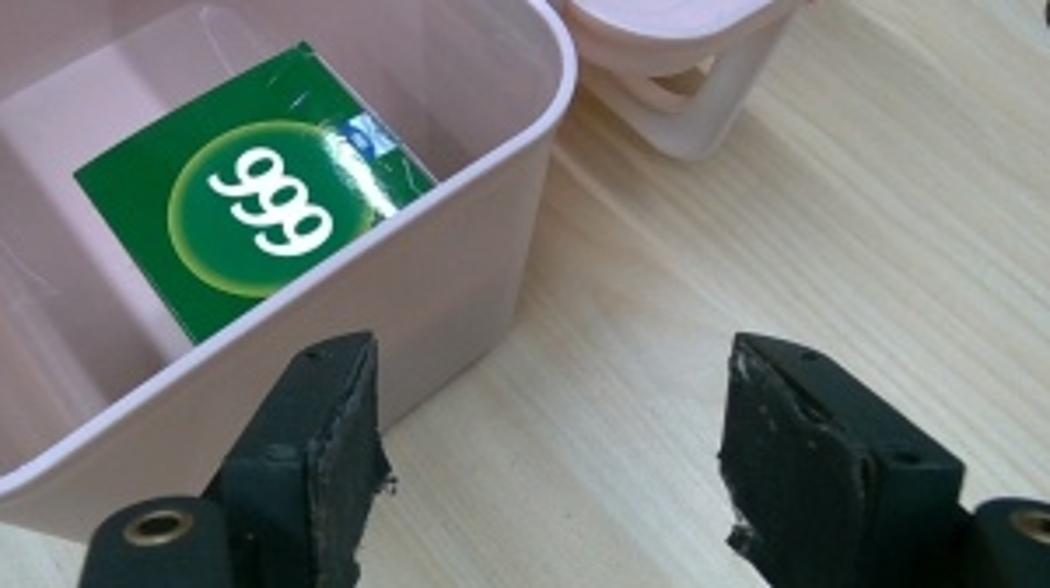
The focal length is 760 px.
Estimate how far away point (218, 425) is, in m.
0.15
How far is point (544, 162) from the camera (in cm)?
16.6
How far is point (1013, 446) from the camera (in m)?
0.26
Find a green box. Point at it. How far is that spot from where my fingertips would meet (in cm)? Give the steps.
Where the fingertips would meet: pixel (544, 400), depth: about 11.2 cm
Green box: pixel (267, 173), depth: about 19.9 cm
Ahead = object depth - fingertip depth = 19.9 - 11.2 = 8.7 cm
Right of the fingertips: about -6.6 cm
Down from the fingertips: about -5.3 cm
Total distance = sqrt(ahead^2 + right^2 + down^2) = sqrt(8.7^2 + (-6.6)^2 + (-5.3)^2) = 12.1 cm
